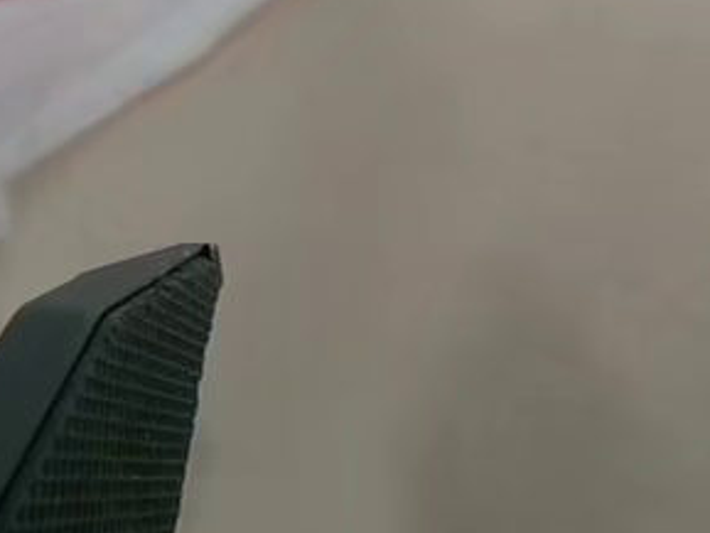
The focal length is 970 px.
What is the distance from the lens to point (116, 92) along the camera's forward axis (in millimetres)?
214

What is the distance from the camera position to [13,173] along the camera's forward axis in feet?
0.684

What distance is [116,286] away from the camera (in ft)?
0.278

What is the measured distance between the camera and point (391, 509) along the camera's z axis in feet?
0.410

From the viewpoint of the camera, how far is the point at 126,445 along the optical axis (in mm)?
78

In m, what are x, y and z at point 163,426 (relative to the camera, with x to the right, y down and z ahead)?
(-0.017, 0.014, 0.088)

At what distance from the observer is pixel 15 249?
19.6 cm

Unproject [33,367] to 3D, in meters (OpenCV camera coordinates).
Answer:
(-0.023, 0.007, 0.073)

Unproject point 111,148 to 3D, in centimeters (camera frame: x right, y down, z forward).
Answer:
(-5.0, -2.5, 20.8)

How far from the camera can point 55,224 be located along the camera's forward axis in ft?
0.650

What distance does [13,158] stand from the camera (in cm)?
21.0

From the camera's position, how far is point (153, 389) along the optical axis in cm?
8.5
